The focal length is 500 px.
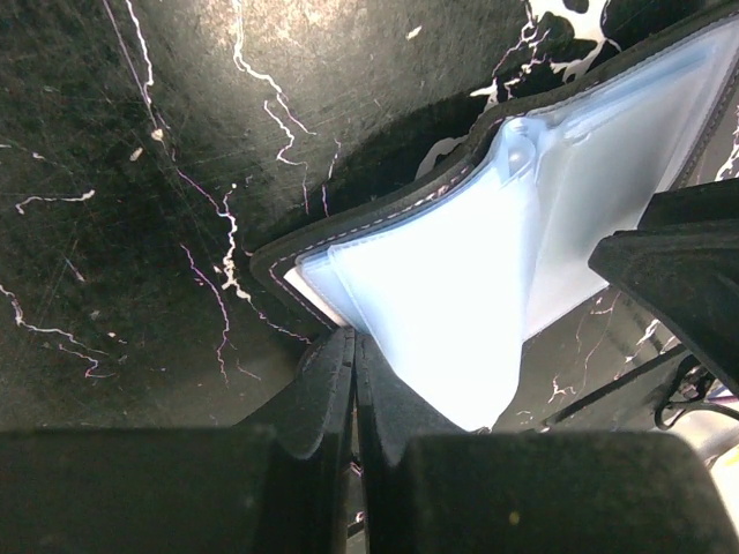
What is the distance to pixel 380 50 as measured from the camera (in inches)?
3.98

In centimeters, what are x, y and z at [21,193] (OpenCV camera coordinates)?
(-6.2, -1.5, 8.7)

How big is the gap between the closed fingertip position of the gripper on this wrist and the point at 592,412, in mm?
254

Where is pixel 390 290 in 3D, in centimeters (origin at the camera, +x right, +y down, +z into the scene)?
(0.6, 0.4, 13.4)

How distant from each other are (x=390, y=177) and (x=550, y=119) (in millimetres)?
40

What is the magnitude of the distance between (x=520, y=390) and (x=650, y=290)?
115mm

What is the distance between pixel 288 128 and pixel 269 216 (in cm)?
2.1

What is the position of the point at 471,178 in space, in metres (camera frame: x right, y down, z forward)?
(0.024, -0.023, 0.117)

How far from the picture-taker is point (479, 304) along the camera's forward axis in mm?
152

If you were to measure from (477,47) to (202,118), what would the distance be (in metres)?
0.062

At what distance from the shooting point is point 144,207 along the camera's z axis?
9.9 cm

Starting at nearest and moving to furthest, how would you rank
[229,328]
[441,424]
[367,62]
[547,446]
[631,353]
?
[547,446] → [441,424] → [367,62] → [229,328] → [631,353]

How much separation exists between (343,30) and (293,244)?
0.047 m

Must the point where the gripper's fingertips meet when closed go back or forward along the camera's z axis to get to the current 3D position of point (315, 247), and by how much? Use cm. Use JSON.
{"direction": "back", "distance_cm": 3.1}

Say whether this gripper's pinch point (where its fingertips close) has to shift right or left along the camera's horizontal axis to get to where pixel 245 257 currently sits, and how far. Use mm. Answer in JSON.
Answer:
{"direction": "left", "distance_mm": 25}

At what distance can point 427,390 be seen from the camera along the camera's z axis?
0.172 m

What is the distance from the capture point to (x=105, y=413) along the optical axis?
0.130 metres

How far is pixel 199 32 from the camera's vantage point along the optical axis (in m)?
0.084

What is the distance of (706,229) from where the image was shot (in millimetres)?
133

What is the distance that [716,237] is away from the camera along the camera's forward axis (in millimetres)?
129

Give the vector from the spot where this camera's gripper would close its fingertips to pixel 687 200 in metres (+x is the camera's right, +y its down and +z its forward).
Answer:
(0.106, -0.044, 0.010)

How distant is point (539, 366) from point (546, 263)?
0.096 m

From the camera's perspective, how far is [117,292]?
4.27 inches

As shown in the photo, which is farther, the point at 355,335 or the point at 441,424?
the point at 355,335

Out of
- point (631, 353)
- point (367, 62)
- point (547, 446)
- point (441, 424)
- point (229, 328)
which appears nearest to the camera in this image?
point (547, 446)

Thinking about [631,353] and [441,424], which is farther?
[631,353]
